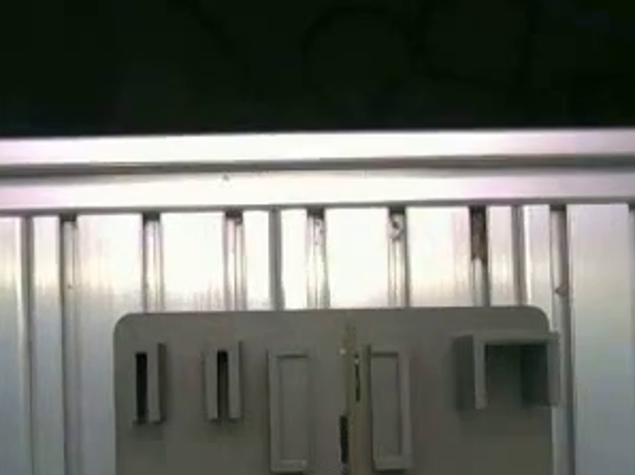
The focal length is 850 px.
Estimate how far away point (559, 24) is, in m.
1.251
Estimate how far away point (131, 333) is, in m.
0.397
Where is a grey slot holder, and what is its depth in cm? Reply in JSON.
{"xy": [391, 367], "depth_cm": 39.2}
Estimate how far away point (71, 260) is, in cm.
40.9
